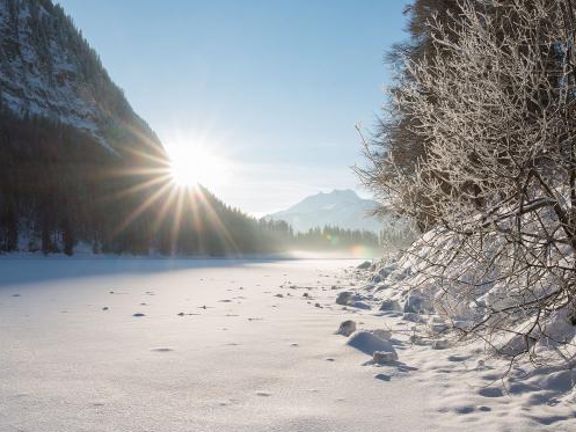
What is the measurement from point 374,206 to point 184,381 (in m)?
15.4

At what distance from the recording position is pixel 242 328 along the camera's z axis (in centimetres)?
807

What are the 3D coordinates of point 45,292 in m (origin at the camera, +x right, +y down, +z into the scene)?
(-8.02, 2.54, 14.49)

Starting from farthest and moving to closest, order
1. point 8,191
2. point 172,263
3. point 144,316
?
1. point 8,191
2. point 172,263
3. point 144,316

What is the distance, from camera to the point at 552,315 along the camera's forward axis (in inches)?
198

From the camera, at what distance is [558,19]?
405 cm

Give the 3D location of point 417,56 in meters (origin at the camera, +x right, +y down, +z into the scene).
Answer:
(4.96, -6.15, 17.40)

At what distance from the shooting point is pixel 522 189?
12.4 feet

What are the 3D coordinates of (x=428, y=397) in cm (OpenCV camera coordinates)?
(128, 167, 425)

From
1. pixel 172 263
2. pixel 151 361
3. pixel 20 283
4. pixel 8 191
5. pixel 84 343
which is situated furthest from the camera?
pixel 8 191

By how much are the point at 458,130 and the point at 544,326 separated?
7.35 feet

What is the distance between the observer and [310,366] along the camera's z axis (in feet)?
17.6

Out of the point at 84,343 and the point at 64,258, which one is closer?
the point at 84,343

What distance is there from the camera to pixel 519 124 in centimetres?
380

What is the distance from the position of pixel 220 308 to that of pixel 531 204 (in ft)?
27.9

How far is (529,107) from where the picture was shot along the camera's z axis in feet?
17.7

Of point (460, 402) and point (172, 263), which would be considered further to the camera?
point (172, 263)

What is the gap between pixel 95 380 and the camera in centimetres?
444

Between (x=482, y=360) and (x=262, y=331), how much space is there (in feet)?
12.0

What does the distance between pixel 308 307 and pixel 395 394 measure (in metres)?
7.31

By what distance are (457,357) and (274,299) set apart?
8.60 m

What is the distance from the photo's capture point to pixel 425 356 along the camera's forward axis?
593 cm

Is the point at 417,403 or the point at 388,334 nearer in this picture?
the point at 417,403
